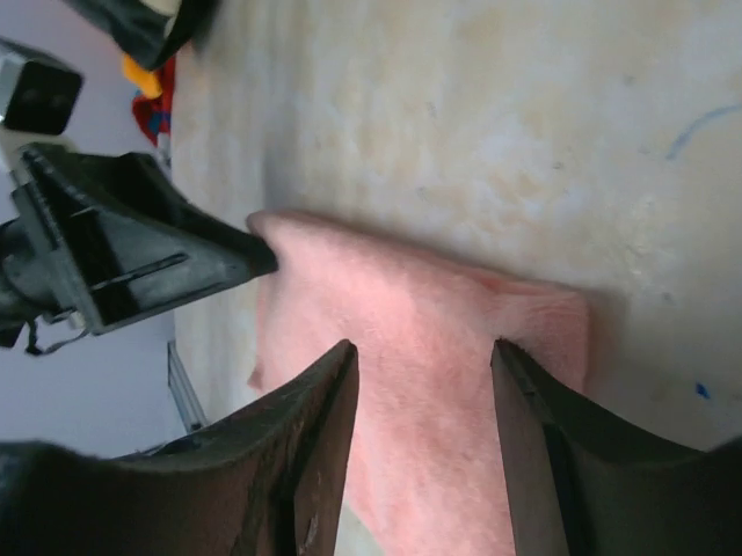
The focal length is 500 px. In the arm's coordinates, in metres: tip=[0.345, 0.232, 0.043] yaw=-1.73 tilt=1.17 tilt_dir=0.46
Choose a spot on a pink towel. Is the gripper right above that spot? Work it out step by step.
Pink towel: pixel (422, 309)
Going straight down, the gripper lands at: (467, 345)
Gap right in the image ≈ -0.022 m
Gap up in the image ≈ 0.010 m
Image right, in the arm's axes = (cos(yaw), sin(yaw)) = (cos(-1.73), sin(-1.73)) = (-0.159, -0.987)
Image up, in the arm's axes = (-sin(yaw), cos(yaw)) = (0.987, -0.159)
Move = gap right × image right + gap up × image up = -0.022 × (-0.159, -0.987) + 0.010 × (0.987, -0.159) = (0.013, 0.020) m
New position = tip + move = (0.345, 0.232) + (0.013, 0.020) = (0.358, 0.252) m
Distance to move = √(0.013² + 0.020²) = 0.024 m
Lined up (within 0.02 m)? 0.024 ≥ 0.02, so no
